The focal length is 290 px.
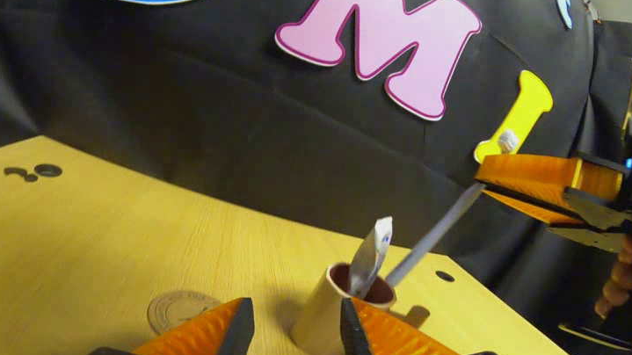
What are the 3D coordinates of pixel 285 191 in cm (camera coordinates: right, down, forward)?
(-5.9, 3.2, 53.9)

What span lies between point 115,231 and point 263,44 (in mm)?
381

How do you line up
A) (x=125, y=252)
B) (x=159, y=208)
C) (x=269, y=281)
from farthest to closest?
(x=159, y=208) > (x=269, y=281) > (x=125, y=252)

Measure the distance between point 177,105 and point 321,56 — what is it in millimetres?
256

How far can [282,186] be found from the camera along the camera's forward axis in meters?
0.53

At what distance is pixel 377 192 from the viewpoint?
56.8 centimetres

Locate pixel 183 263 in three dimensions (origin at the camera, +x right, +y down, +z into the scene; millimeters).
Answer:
(-166, 123, 311)

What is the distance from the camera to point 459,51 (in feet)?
1.48

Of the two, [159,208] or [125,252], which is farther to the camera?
[159,208]

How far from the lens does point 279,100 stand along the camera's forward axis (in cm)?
44.7

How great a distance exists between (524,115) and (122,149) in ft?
2.93

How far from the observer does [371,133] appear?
50.2cm

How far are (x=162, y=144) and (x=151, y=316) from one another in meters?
0.35

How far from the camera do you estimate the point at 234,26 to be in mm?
371

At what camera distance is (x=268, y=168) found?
50.9 cm

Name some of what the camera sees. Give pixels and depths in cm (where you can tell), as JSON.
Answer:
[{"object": "beige cup", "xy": [322, 315], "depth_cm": 23.5}, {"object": "round coaster", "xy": [178, 307], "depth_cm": 23.4}, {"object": "white toothpaste tube", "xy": [371, 257], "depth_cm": 24.3}, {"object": "toothbrush", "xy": [436, 232]}, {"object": "wooden desktop", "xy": [49, 249]}]

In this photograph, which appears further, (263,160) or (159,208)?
(263,160)

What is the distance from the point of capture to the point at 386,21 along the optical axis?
1.337 ft
